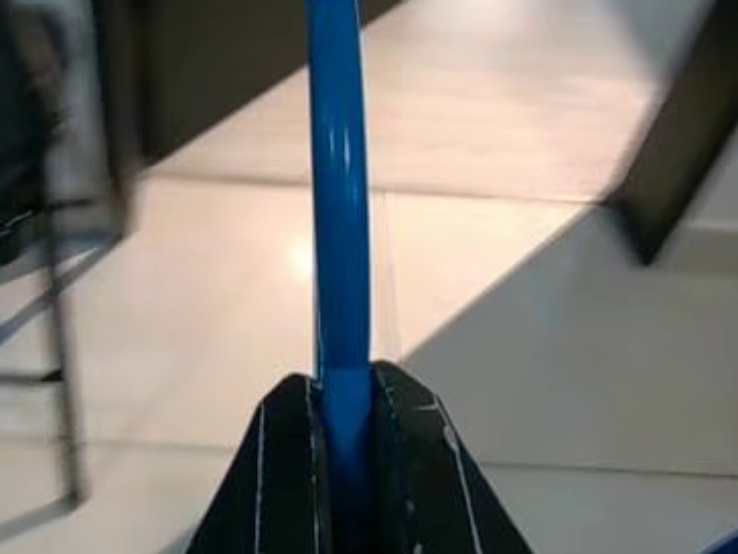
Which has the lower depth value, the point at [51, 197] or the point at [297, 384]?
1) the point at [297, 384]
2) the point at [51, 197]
1
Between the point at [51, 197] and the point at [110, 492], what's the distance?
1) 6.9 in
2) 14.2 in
2
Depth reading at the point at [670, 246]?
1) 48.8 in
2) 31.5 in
1
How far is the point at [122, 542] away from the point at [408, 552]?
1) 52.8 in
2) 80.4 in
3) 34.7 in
3
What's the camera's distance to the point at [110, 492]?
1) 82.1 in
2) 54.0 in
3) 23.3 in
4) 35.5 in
4
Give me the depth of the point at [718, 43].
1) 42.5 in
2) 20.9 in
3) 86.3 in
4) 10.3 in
1
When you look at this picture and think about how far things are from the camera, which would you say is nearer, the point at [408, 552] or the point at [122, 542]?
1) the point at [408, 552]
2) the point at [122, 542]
1
